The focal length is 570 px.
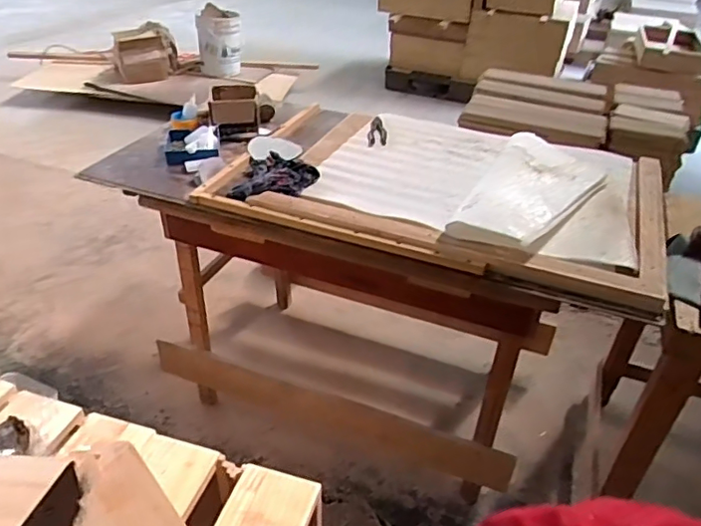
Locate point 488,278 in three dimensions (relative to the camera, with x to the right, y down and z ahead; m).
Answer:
(0.277, 0.031, 1.150)

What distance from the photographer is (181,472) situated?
0.694 metres

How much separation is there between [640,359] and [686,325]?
0.915 m

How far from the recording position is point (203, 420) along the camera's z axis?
5.634 ft

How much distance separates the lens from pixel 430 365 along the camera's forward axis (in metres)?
1.959

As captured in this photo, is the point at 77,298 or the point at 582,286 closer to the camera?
the point at 582,286

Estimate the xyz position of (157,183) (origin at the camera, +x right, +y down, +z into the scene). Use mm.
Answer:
(-468, -192, 1393)

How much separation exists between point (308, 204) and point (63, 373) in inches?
43.56

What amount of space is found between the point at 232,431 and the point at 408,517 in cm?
56.0

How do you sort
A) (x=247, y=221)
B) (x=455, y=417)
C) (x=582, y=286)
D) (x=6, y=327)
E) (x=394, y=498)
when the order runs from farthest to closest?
(x=6, y=327)
(x=455, y=417)
(x=394, y=498)
(x=247, y=221)
(x=582, y=286)

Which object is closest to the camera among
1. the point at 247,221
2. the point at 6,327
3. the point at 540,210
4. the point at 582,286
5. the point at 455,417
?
the point at 582,286

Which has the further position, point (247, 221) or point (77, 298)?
point (77, 298)

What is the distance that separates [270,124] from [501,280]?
0.899 m

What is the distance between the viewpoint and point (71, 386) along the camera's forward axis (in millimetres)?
1823

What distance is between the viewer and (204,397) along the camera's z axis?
180.4 centimetres

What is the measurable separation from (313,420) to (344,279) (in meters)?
0.627

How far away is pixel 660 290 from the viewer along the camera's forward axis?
1077 millimetres

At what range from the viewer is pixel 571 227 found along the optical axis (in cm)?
123.4

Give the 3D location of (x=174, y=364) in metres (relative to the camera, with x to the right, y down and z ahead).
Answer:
(-0.525, 0.302, 1.713)

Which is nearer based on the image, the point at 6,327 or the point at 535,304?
the point at 535,304

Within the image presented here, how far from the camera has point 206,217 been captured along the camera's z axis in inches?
52.96

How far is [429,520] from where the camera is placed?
58.39 inches

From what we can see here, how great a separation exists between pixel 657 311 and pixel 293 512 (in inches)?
30.23
